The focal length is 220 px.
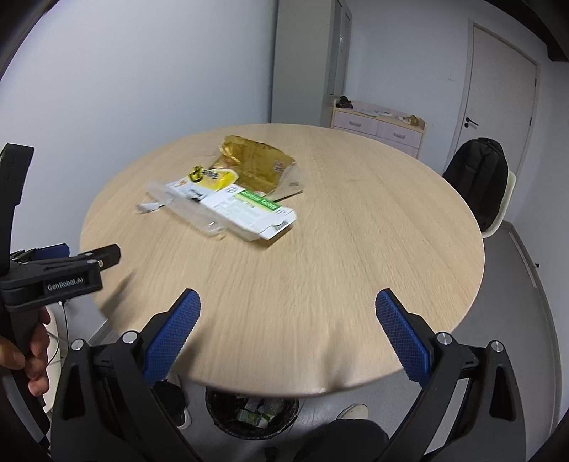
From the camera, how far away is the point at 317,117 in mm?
1333

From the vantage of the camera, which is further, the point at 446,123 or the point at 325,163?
the point at 446,123

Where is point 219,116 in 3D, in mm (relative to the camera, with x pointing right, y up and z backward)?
(-394, 648, -1064)

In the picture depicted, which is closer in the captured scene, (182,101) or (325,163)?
(325,163)

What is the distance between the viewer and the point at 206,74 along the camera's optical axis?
832mm

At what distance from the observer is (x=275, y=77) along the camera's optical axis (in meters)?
1.25

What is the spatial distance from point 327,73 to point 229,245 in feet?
4.73

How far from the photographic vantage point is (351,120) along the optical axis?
158.3cm

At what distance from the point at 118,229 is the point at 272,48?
1.64 m

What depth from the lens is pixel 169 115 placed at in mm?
766

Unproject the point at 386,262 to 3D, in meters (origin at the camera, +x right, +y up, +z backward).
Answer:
(0.105, -0.033, -0.223)

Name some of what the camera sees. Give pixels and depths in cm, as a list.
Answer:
- round wooden table (320, 284): 19.8 cm

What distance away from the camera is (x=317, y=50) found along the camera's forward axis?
1038 mm

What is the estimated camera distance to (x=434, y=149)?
69.08 inches

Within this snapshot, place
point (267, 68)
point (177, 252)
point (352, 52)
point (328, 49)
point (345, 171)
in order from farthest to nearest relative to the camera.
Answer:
1. point (352, 52)
2. point (267, 68)
3. point (328, 49)
4. point (345, 171)
5. point (177, 252)

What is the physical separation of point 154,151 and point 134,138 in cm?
31.7

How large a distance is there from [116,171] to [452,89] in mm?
2605

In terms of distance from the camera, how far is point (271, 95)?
4.709 feet
